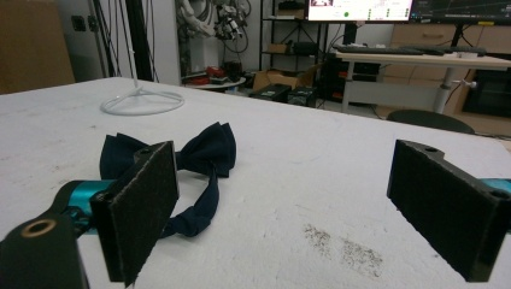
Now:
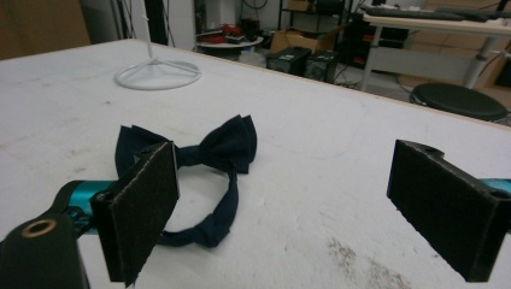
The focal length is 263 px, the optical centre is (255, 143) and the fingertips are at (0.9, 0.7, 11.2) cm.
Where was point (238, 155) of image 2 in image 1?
[218, 161]
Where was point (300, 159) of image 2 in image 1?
[278, 164]
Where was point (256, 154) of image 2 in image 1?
[235, 161]
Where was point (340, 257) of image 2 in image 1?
[315, 239]
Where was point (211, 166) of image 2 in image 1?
[193, 171]
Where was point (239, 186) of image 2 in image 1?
[220, 187]
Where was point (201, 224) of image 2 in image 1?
[183, 214]
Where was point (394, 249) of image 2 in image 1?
[366, 230]
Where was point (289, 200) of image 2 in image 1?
[268, 196]
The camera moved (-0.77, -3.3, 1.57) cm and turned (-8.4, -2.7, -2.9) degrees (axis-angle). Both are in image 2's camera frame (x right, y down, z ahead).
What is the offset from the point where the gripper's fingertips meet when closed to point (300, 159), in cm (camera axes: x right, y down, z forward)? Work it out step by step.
Same point in image 1: (278, 164)
Lens distortion: small
With the camera's turn undone = (278, 164) rotated by (8.4, 2.7, 2.9) degrees = (290, 127)
Parallax in y = 127 - 159 = -32 px
Pixels from centre = 127 - 143 = -16 px
Depth = (focal length * move down - pixels from centre * move ahead) / parallax = (263 * (-3.3) - (-16) * 1.57) / (-32) = (-867.9 - (-25.12)) / (-32) = -842.78 / (-32) = 26.3 cm
Right of the camera = (x - centre x) * depth / focal length = (300 - 255) * 26.3 / 263 = 4.5 cm
Down from the camera = (y - centre y) * depth / focal length = (159 - 143) * 26.3 / 263 = 1.6 cm
Offset = (right, down, depth) - fingertips = (4.5, 1.6, 26.3) - (0.9, 0.7, 11.2) = (3.6, 0.9, 15.1) cm
Between the fingers? no
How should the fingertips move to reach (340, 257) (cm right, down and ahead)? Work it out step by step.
Same point in image 1: (315, 239)
Lens distortion: small
With the camera's turn undone = (315, 239) rotated by (8.4, 2.7, 2.9) degrees = (322, 201)
Parallax in y = 201 - 257 = -56 px
Pixels from centre = 201 - 143 = 58 px
Depth = (focal length * move down - pixels from centre * move ahead) / parallax = (263 * (-3.3) - 58 * 1.57) / (-56) = (-867.9 - 91.06) / (-56) = -958.96 / (-56) = 17.1 cm
Right of the camera = (x - centre x) * depth / focal length = (340 - 255) * 17.1 / 263 = 5.5 cm
Down from the camera = (y - centre y) * depth / focal length = (257 - 143) * 17.1 / 263 = 7.4 cm
Offset = (right, down, depth) - fingertips = (5.5, 7.4, 17.1) - (0.9, 0.7, 11.2) = (4.6, 6.7, 5.9) cm
Between the fingers? no
